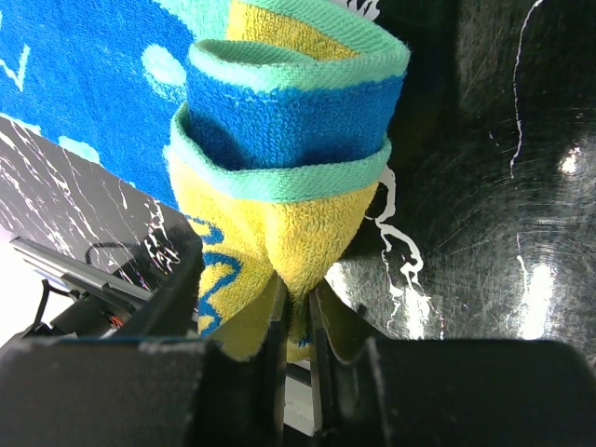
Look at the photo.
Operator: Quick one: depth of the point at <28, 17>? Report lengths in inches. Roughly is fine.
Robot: approximately 8 inches
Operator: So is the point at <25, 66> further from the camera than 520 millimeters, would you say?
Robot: no
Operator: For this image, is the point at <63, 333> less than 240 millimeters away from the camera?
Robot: no
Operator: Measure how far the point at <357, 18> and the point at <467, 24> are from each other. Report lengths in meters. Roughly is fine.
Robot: approximately 0.03 meters
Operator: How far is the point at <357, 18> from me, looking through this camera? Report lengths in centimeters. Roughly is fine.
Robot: approximately 10 centimeters
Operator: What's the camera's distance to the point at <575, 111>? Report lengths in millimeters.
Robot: approximately 99 millimeters
